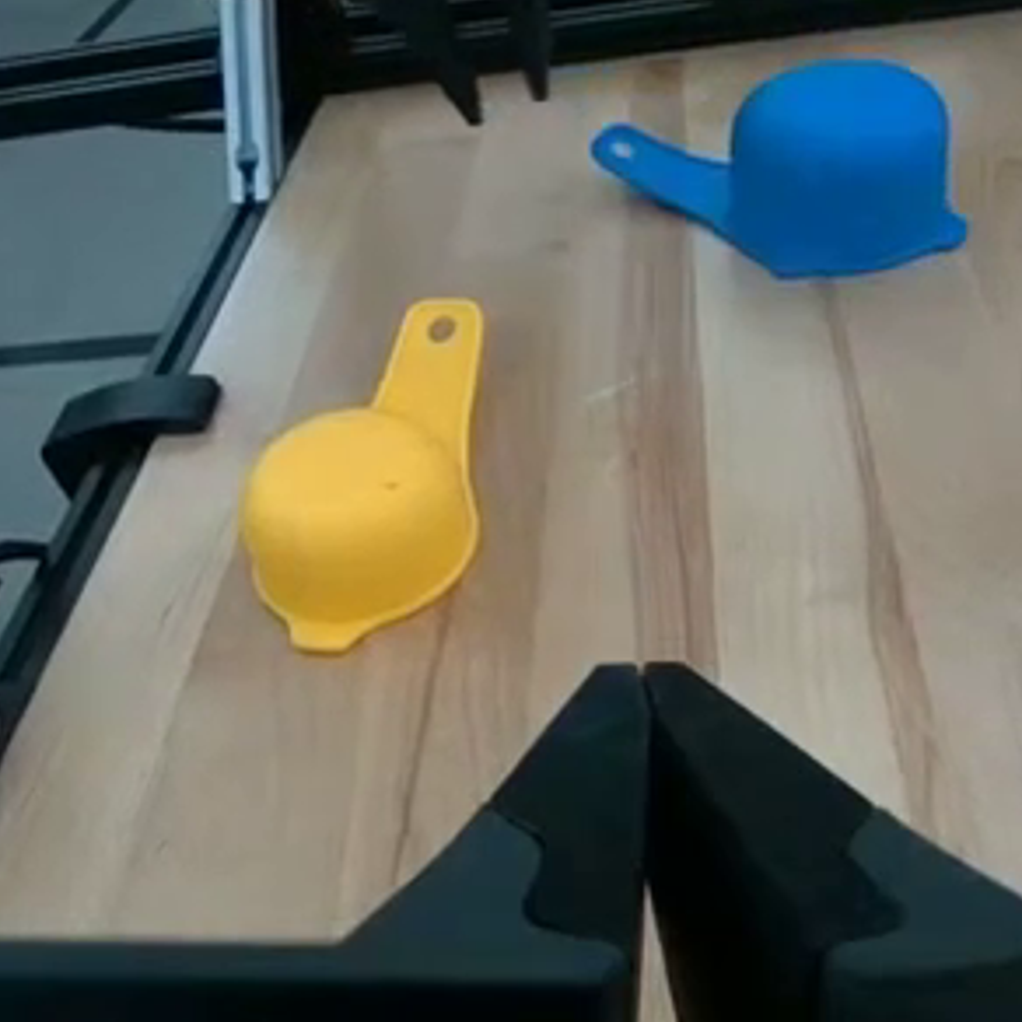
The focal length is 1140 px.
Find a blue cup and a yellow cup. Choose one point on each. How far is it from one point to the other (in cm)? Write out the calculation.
Blue cup: at (824, 190), depth ≈ 36.3 cm
Yellow cup: at (358, 523), depth ≈ 28.9 cm
Gap across the image ≈ 17.4 cm
Depth gap = 36.3 - 28.9 = 7.4 cm
Straight-line distance = sqrt(gap across the image^2 + depth gap^2) = sqrt(17.4^2 + 7.4^2) = 18.9 cm
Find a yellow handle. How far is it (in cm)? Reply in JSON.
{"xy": [428, 383], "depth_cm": 36.1}
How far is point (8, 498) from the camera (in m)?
1.702
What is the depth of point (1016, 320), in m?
0.350
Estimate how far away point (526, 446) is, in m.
0.344
